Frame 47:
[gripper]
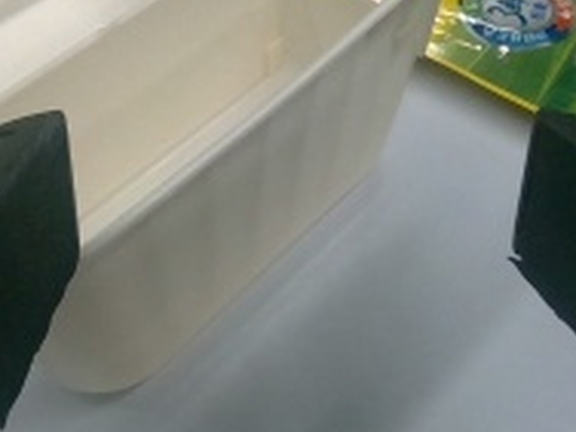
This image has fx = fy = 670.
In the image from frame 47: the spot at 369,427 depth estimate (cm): 18
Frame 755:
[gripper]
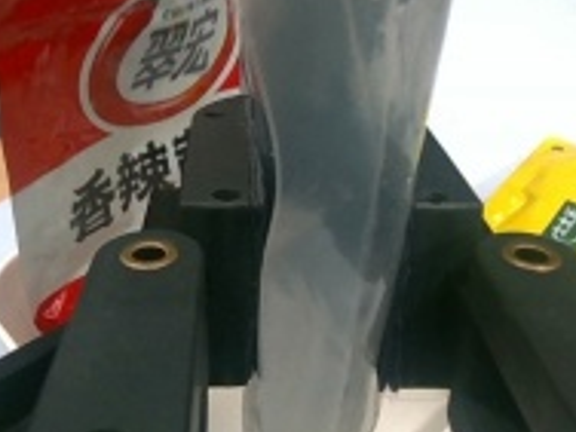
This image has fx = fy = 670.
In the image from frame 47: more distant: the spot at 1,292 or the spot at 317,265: spot at 317,265
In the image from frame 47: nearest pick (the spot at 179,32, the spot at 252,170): spot at 252,170
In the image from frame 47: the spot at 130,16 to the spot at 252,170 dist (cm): 7
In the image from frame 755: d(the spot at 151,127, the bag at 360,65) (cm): 20
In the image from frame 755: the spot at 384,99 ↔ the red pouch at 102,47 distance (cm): 16
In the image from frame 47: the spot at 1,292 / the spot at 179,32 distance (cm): 13
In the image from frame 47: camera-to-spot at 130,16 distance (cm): 18
